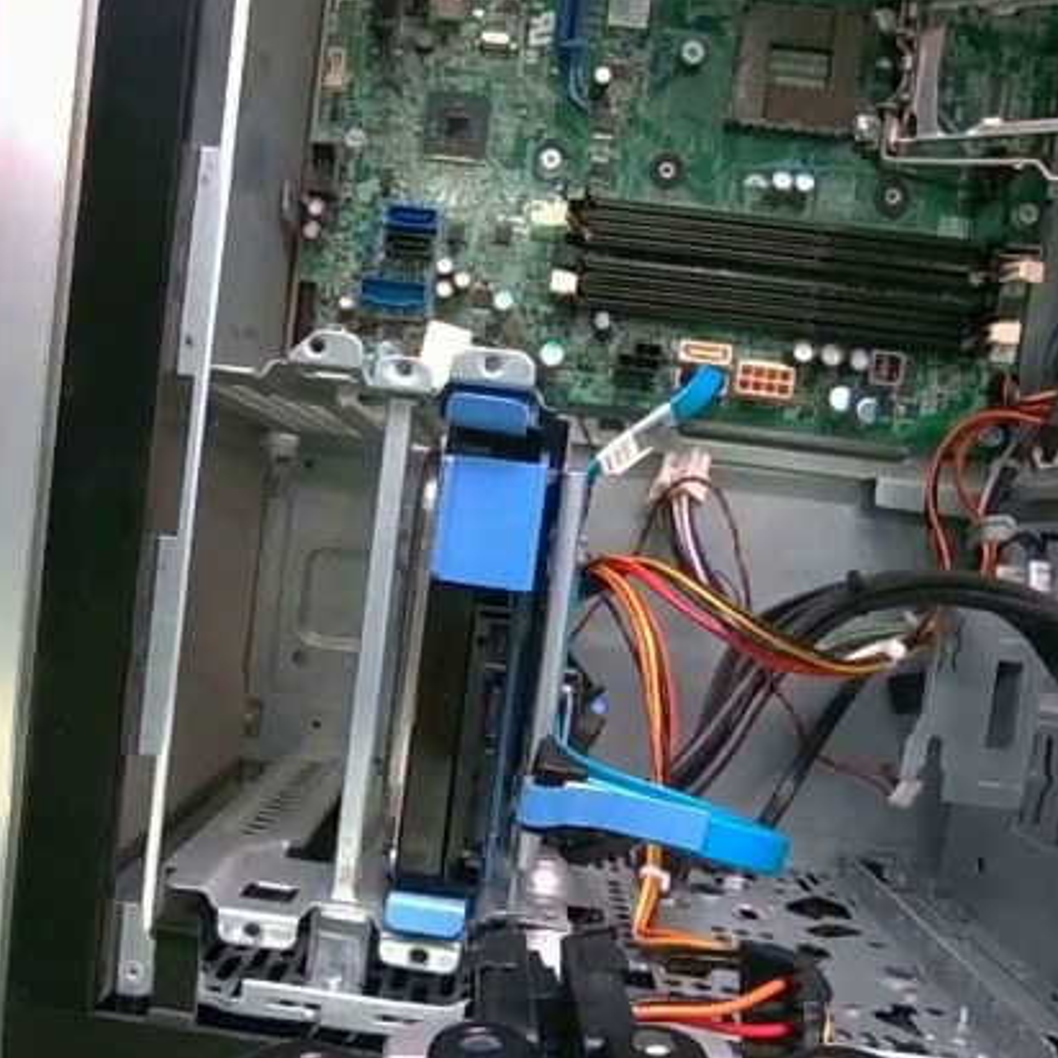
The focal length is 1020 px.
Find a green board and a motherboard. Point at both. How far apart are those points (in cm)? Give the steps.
Green board: pixel (381, 96), depth ≈ 34.6 cm
Motherboard: pixel (622, 178), depth ≈ 34.4 cm
Gap across the image ≈ 8.7 cm
Depth gap = 34.6 - 34.4 = 0.2 cm
Distance = √(gap across the image² + depth gap²) = √(8.7² + 0.2²) = 8.7 cm
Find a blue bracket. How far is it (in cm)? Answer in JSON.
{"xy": [656, 815], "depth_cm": 19.0}
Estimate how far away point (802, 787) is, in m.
0.37
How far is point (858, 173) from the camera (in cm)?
34.0
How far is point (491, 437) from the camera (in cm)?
21.4
